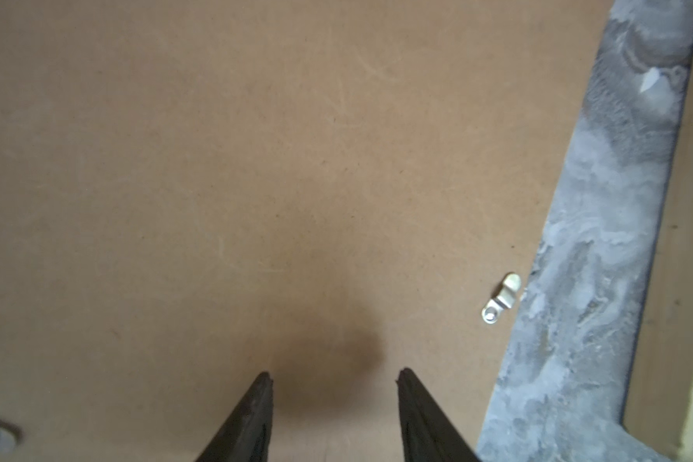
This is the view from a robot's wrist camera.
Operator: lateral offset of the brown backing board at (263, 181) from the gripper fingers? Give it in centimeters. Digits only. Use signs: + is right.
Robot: -2.6
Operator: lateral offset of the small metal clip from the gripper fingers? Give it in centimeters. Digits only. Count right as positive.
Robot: +7.6
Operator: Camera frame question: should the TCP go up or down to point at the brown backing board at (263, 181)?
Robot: up
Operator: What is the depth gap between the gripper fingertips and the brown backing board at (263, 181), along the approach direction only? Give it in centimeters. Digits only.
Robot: 3.7
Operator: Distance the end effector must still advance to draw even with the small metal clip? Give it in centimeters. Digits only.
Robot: 3.0
